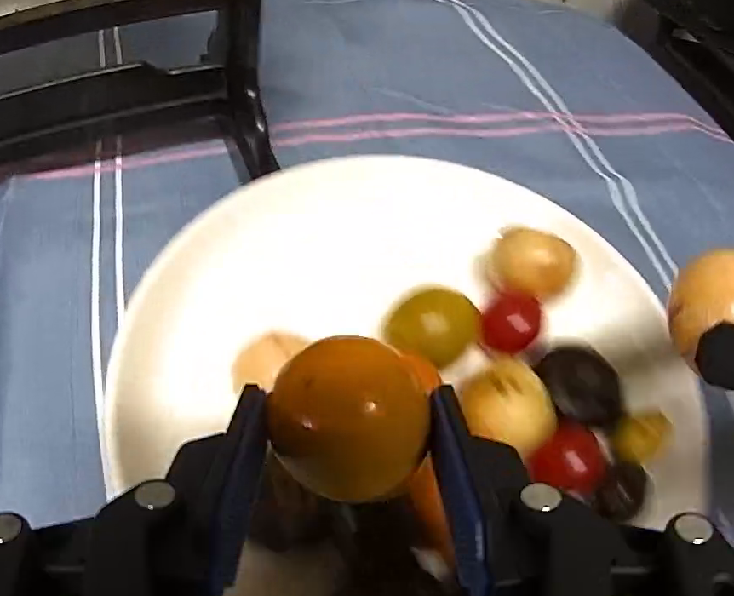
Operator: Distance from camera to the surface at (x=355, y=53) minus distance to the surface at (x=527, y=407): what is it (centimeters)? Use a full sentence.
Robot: Subtracting the depth of the surface at (x=527, y=407) from that of the surface at (x=355, y=53) gives 16.6 cm.
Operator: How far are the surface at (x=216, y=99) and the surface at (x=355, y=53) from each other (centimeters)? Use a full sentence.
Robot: A straight line from the surface at (x=216, y=99) to the surface at (x=355, y=53) would be 13.4 cm long.
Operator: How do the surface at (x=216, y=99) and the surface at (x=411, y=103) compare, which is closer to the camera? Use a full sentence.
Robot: Between the surface at (x=411, y=103) and the surface at (x=216, y=99), the nearer to the camera turns out to be the surface at (x=216, y=99).
